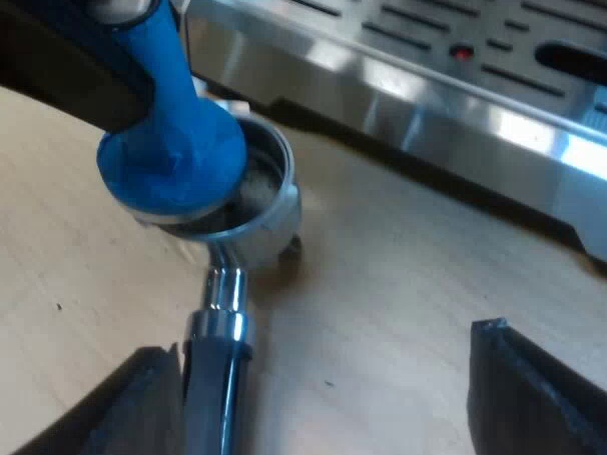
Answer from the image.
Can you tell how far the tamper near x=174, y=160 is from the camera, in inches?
7.8 inches.
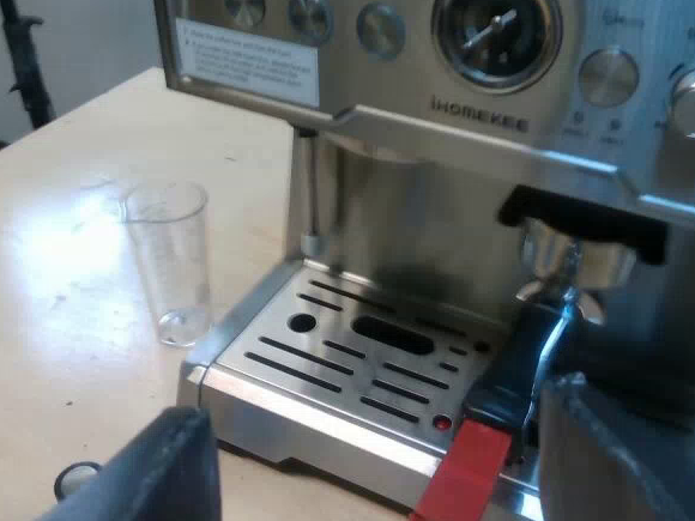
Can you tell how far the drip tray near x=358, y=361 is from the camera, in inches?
17.5 inches.
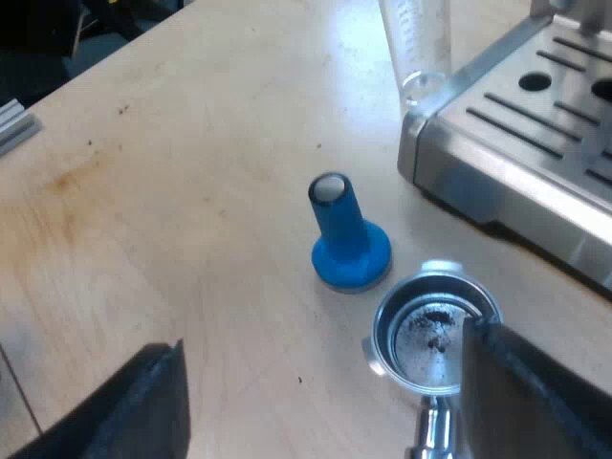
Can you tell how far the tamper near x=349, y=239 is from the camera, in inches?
13.4 inches.
